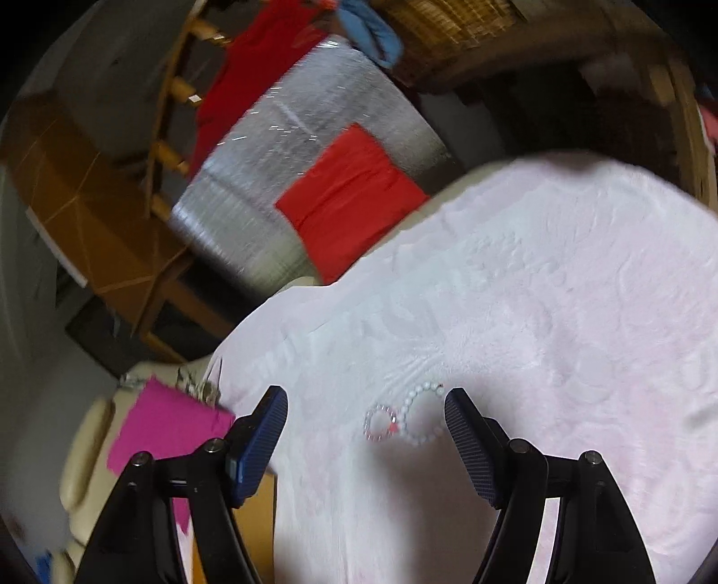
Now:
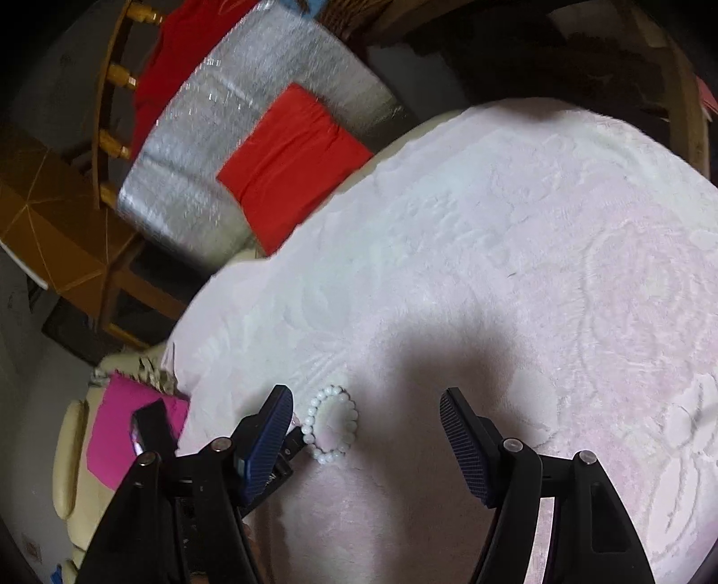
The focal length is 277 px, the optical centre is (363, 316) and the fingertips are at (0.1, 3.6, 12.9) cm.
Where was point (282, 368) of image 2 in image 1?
[367, 373]
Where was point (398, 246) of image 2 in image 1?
[476, 273]
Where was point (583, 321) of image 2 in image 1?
[620, 317]
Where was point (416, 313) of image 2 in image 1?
[499, 321]
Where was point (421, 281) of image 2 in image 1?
[501, 298]
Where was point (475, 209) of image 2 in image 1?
[538, 244]
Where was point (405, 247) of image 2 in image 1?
[483, 273]
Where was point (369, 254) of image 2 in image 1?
[449, 278]
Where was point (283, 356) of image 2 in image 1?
[368, 363]
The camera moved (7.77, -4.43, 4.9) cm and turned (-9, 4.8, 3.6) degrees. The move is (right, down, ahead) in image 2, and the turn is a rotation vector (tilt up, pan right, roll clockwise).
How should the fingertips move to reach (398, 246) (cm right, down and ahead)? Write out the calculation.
In image 1: (476, 273)
Lens distortion: too large to triangulate
Depth ≈ 28.8 cm
Right of the camera ≈ 3.7 cm
Down from the camera ≈ -7.5 cm
From the fingertips = (right, down, depth) - fingertips = (3.7, -7.5, 28.8) - (0.1, 3.6, 12.9) = (3.6, -11.1, 15.9) cm
Would the fingertips close on that exact spot? no
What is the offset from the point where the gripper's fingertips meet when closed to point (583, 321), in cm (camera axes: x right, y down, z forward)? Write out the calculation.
In image 1: (620, 317)
Lens distortion: too large to triangulate
Depth ≈ 13.2 cm
Right of the camera ≈ 13.7 cm
Down from the camera ≈ 0.3 cm
From the fingertips = (right, down, depth) - fingertips = (13.7, 0.3, 13.2) - (0.1, 3.6, 12.9) = (13.6, -3.3, 0.3) cm
Would the fingertips close on that exact spot? no
